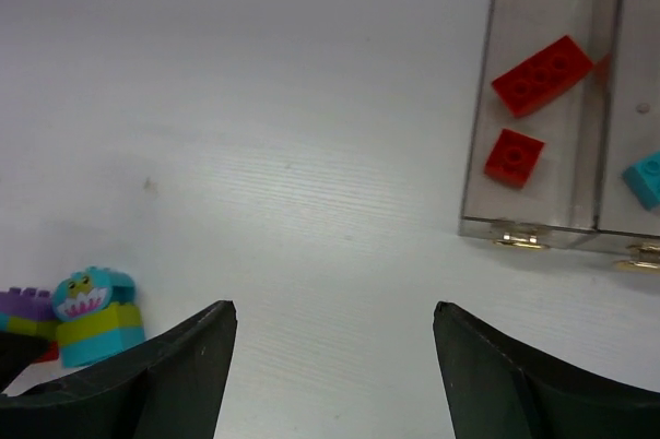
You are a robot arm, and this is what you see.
The sideways direction that takes the gripper toward the purple lego @ (28, 304) is left.
Best lateral move for the gripper to clear the red lego brick @ (551, 71): left.
In this shot, the vertical image direction of the red lego brick @ (551, 71) with respect to the purple lego @ (28, 304) is up.
